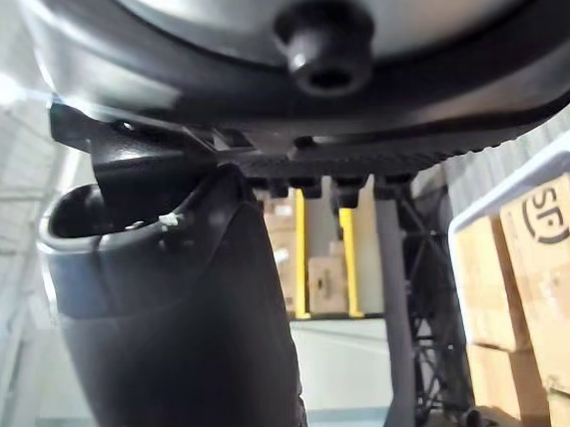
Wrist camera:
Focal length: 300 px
Q1. The spot at [97, 273] or the spot at [562, 338], farther from camera?
A1. spot at [562, 338]

Q2. What's the depth of the spot at [514, 259] in this frame, in cm? Roughly is fine. Digits only.
A2. 41

Q3. depth from camera for the spot at [250, 279]
Measure in cm. Roughly is fine. Digits only.
A3. 7

Q4. Quick one: the spot at [342, 70] or the spot at [271, 344], which is farther out from the camera?
A4. spot at [271, 344]

